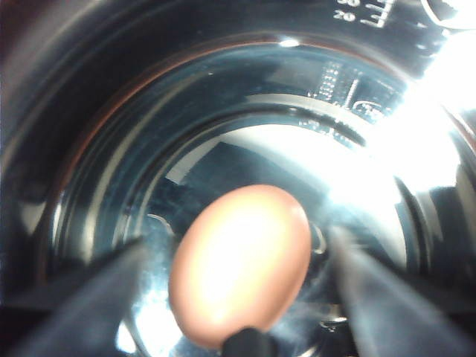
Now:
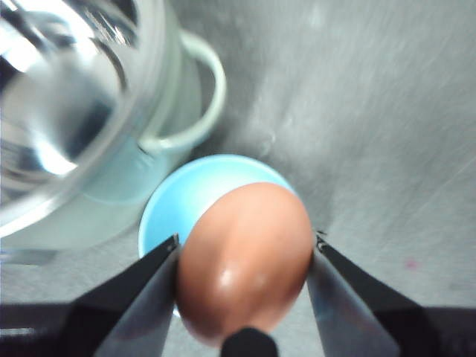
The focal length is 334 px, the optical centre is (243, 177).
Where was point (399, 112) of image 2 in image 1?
out of view
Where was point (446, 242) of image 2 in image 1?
out of view
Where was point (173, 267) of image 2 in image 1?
on the gripper
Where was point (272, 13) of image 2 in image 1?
out of view
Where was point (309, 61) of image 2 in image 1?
out of view
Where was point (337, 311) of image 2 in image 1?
on the gripper
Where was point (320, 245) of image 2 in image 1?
on the gripper
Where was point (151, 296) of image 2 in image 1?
on the gripper
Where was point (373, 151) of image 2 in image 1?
out of view
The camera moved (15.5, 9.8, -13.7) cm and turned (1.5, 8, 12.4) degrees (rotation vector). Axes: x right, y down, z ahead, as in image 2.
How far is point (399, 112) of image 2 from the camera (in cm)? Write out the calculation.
Same point in image 1: out of view, so can't triangulate
Estimated depth ≈ 30.8 cm
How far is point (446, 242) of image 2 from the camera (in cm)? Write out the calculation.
Same point in image 1: out of view, so can't triangulate
Estimated depth ≈ 28.6 cm
